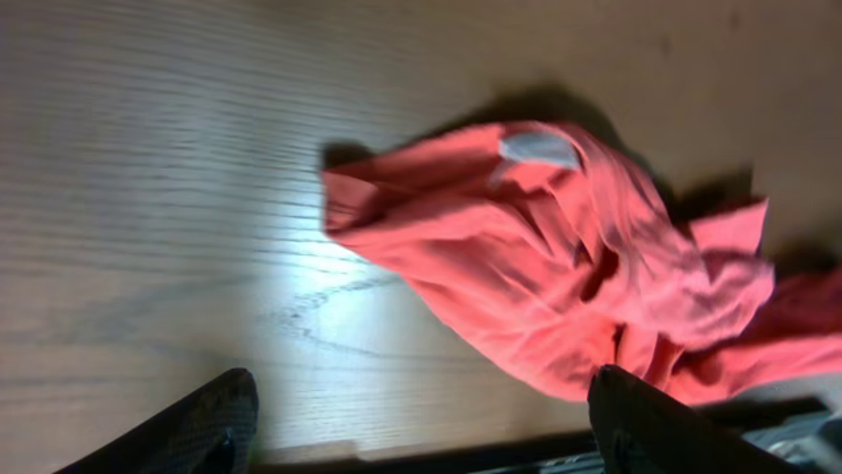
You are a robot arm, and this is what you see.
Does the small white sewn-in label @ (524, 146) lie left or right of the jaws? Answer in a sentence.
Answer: Relative to the end effector, the small white sewn-in label @ (524, 146) falls on the right.
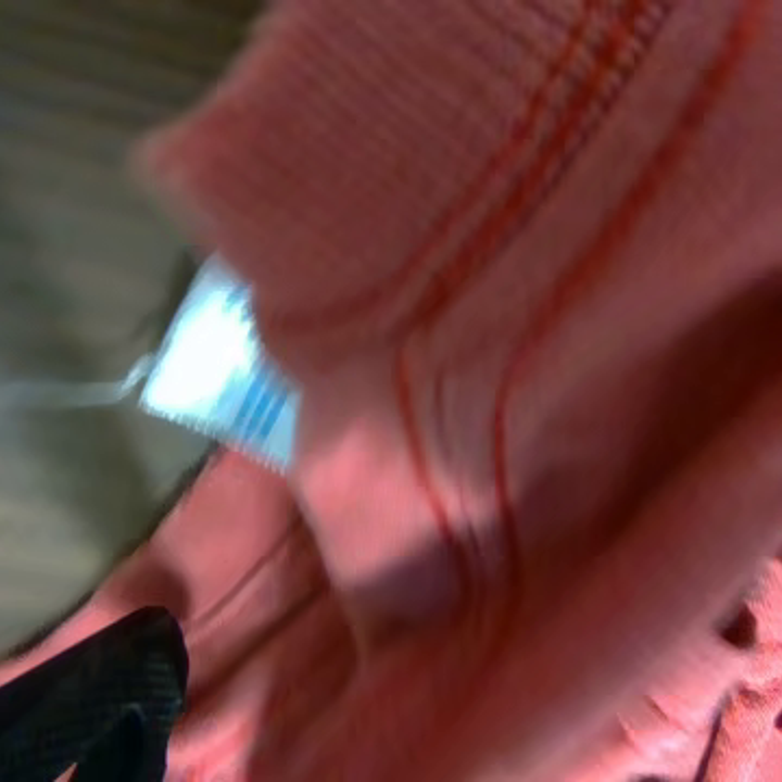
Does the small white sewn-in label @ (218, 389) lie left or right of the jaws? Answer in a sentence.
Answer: Relative to the end effector, the small white sewn-in label @ (218, 389) falls on the left.
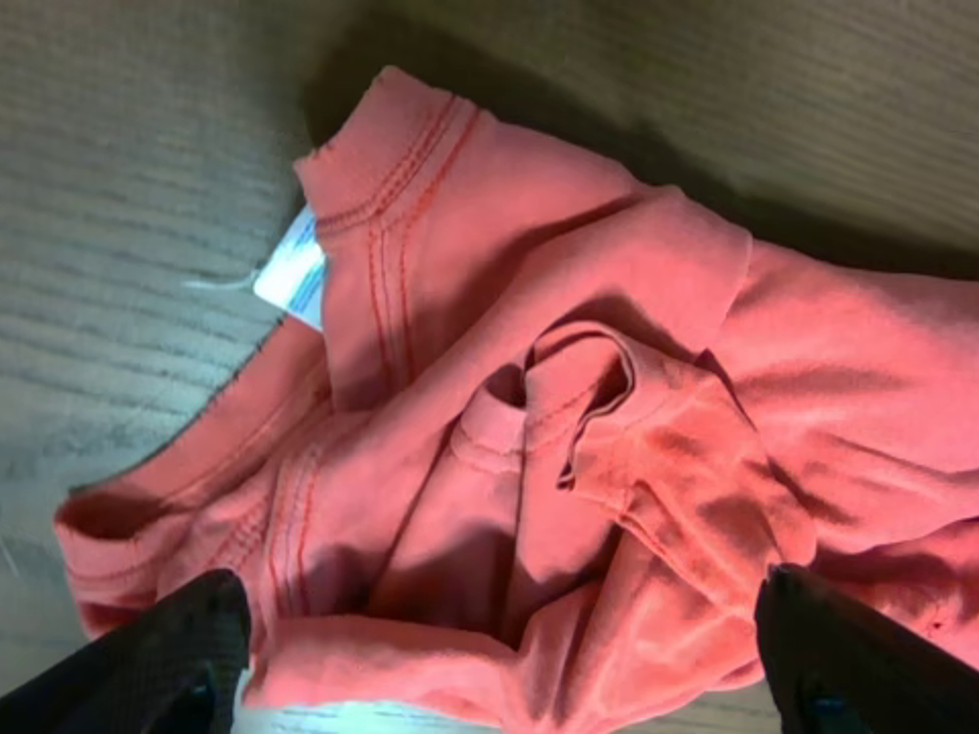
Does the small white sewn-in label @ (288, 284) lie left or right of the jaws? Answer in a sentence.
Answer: Relative to the end effector, the small white sewn-in label @ (288, 284) falls on the left.
